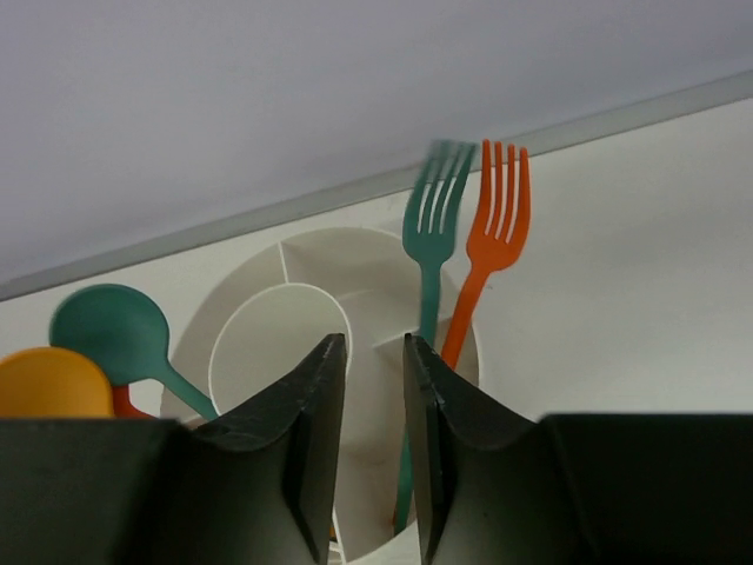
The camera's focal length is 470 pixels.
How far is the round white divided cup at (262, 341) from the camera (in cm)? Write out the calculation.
True span ≈ 5.8 cm
Edges: (209, 371), (336, 300)
Span in the image = sqrt((336 - 209)^2 + (371 - 300)^2) = 145 px
Distance = focal length * true span / span in the image = 470 * 5.8 / 145 = 18.8 cm
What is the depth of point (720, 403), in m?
0.223
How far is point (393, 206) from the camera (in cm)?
34.4
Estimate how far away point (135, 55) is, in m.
0.276
